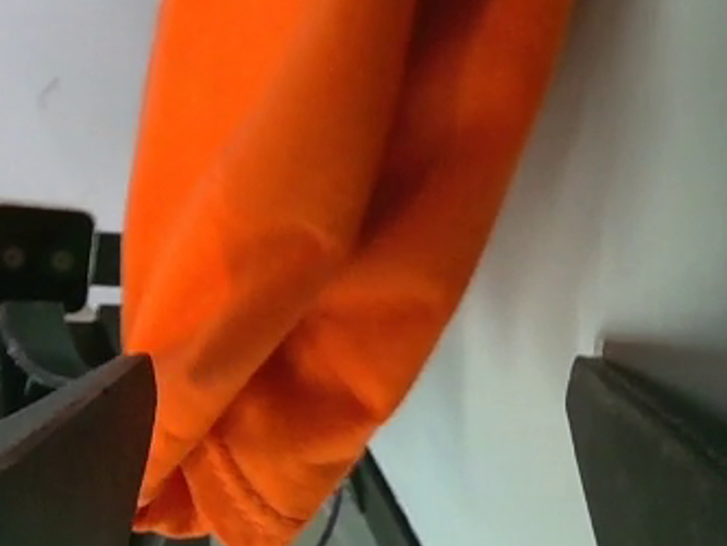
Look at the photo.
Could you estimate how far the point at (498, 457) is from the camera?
25.5 cm

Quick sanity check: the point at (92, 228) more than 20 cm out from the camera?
Yes

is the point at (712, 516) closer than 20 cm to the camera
Yes

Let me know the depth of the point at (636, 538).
11.7 cm

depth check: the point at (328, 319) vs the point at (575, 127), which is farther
The point at (328, 319)

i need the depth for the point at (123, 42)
77.1 cm

